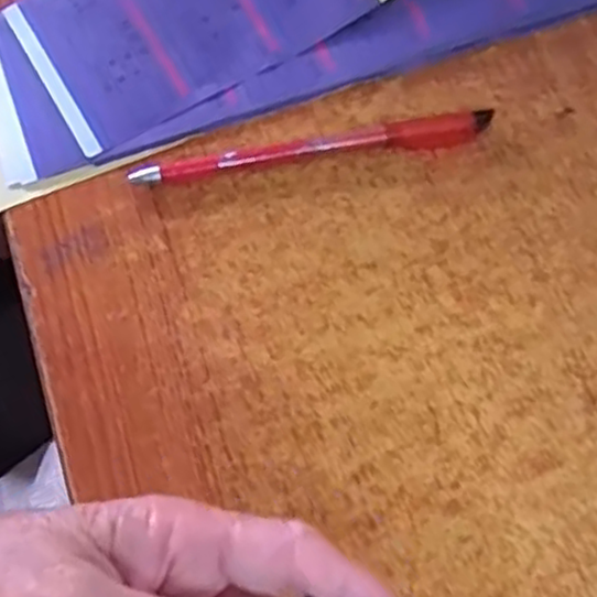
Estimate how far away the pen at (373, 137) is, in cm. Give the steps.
Edges: (127, 176), (489, 123)
Physical span across the view ≈ 17.6 cm
Span in the image = √((489 - 127)² + (176 - 123)²) = 366 px
Focal length ≈ 800 px
Distance from the camera = focal length · physical span / span in the image = 800 · 17.6 / 366 = 38.5 cm
